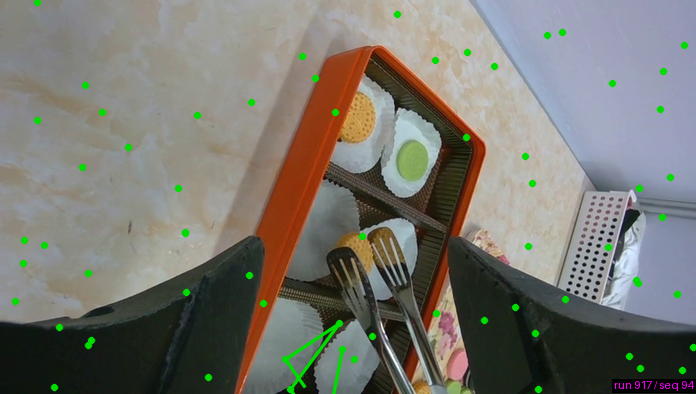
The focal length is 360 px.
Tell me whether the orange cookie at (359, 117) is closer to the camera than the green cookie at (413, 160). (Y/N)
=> Y
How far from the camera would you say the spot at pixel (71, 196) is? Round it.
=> 22 cm
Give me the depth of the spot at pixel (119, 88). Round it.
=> 23 cm
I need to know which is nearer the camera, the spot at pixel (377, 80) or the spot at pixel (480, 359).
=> the spot at pixel (480, 359)
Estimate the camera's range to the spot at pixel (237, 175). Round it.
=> 29 cm
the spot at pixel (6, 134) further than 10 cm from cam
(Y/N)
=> Y
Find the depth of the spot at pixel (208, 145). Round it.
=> 27 cm
